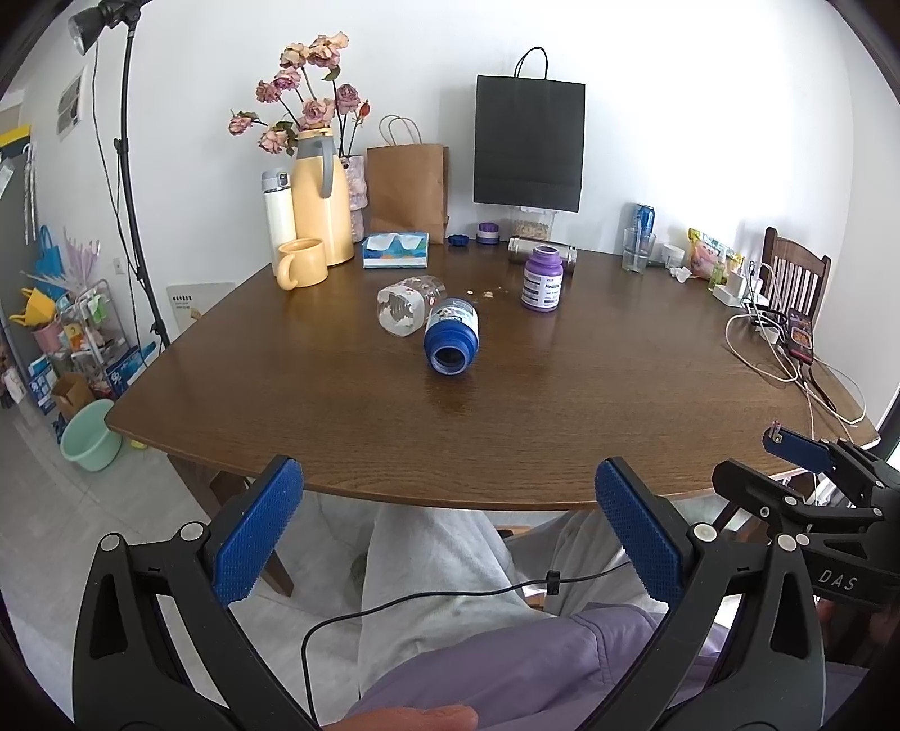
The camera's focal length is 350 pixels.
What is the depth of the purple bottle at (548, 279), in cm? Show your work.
Physical size ≈ 6.8 cm
Edges: (523, 276), (563, 281)
Size in pixels = √((563 - 523)² + (281 - 276)²) = 40 px
Distance from the camera = focal length · physical size / size in pixels = 350 · 6.8 / 40 = 59.5 cm
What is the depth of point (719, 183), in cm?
75.8
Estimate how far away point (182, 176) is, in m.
0.907
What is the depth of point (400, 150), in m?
0.801
